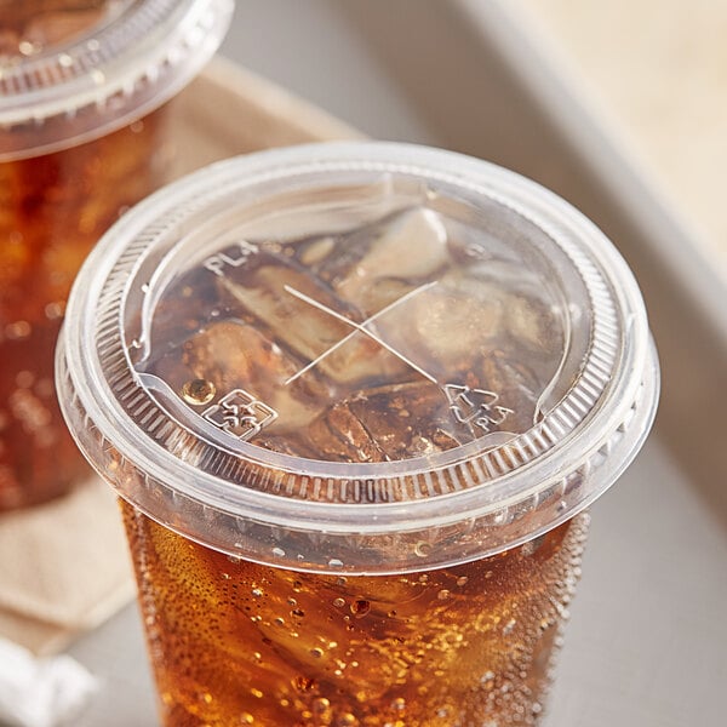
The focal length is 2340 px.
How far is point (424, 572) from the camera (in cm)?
37.4
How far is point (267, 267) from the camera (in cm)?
40.8
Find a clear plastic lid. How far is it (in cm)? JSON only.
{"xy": [359, 356], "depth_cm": 39.3}
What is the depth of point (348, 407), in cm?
38.6
